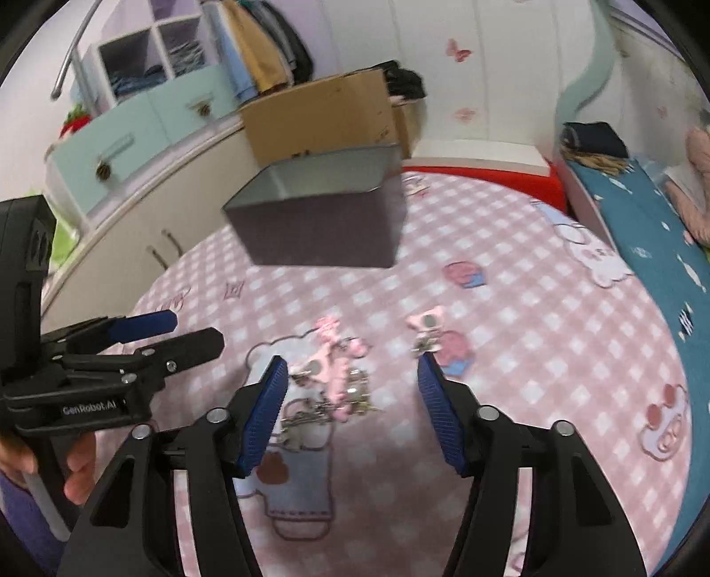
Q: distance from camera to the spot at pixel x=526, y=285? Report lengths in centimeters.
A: 17.0 centimeters
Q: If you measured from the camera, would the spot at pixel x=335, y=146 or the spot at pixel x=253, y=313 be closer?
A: the spot at pixel x=253, y=313
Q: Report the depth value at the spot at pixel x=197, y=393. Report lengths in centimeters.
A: 17.5 centimeters
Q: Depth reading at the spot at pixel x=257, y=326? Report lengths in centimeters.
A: 20.7 centimeters
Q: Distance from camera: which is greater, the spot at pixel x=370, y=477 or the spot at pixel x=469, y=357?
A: the spot at pixel x=469, y=357
